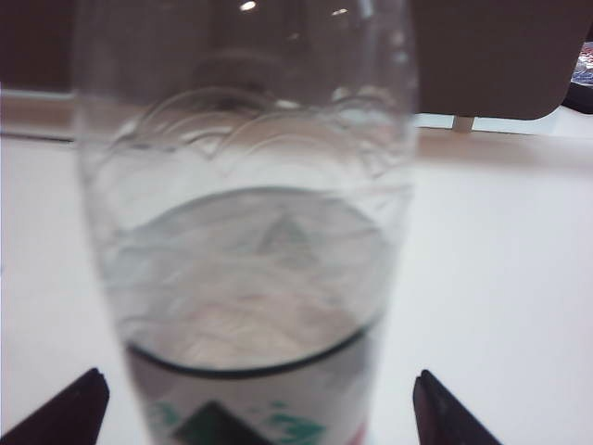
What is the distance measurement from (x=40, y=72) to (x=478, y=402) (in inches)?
25.57

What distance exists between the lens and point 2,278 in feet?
0.903

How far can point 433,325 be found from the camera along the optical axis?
0.244 meters

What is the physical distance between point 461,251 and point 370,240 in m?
0.066

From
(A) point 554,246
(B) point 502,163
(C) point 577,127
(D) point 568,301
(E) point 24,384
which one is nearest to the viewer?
(E) point 24,384

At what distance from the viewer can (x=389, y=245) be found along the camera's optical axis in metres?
0.308

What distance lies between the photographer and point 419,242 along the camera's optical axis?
0.316 m

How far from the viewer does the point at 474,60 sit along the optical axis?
1.498ft

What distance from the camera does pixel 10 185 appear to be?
382 millimetres

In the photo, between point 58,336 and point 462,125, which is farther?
point 462,125

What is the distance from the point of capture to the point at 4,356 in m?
0.223

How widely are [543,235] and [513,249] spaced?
0.118 feet

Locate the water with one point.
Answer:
(250, 278)

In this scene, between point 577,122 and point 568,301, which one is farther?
point 577,122

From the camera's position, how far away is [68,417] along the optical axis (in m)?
0.082

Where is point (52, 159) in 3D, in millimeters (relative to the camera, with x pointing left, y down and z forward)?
(253, -62, 429)

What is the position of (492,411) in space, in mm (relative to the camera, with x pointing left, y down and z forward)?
(-90, 89, 199)

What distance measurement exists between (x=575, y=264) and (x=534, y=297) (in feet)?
0.183
